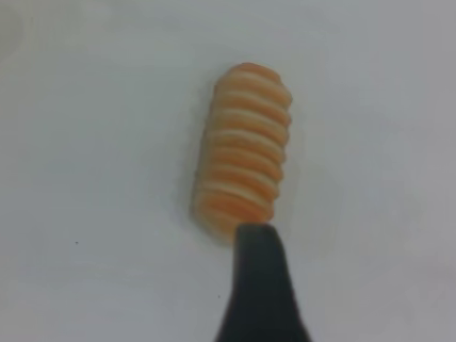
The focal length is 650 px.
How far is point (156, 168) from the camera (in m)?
0.491
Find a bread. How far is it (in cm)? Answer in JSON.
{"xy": [245, 134], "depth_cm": 46.5}
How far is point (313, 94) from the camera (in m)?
0.543
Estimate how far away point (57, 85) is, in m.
0.522
